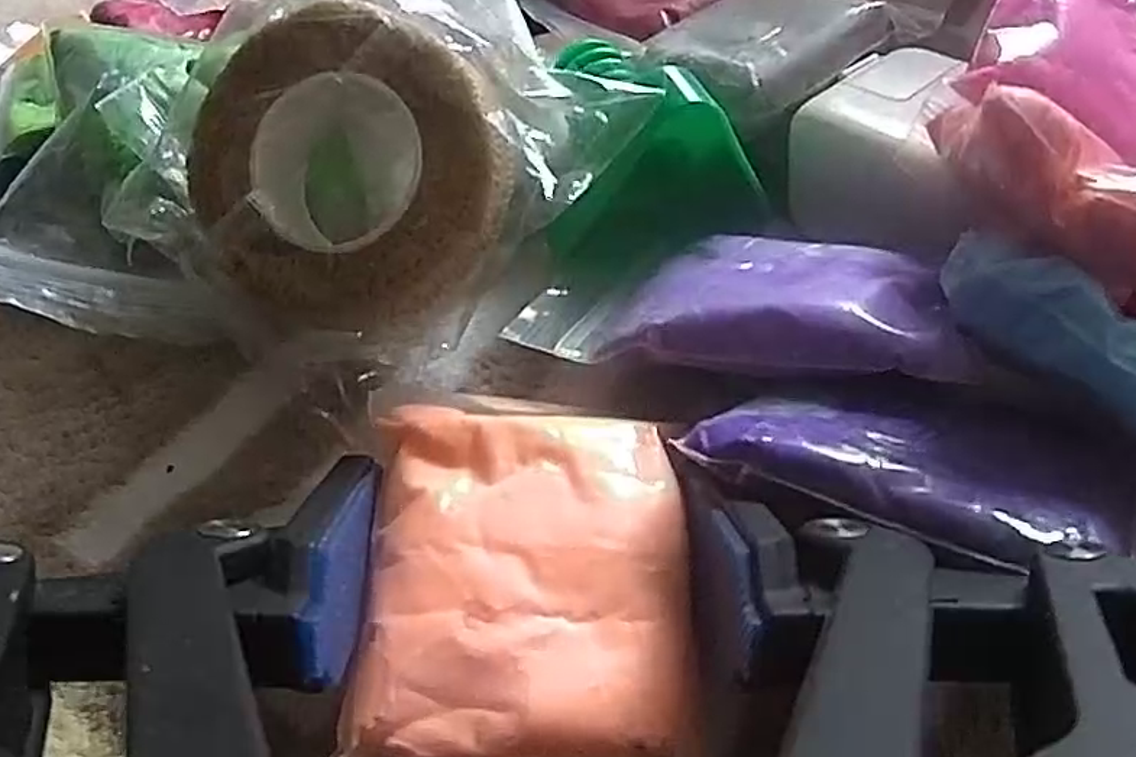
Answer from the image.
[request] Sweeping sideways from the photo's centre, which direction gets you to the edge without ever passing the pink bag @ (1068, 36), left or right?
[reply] left
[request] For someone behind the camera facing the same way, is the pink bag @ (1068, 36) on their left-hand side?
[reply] no
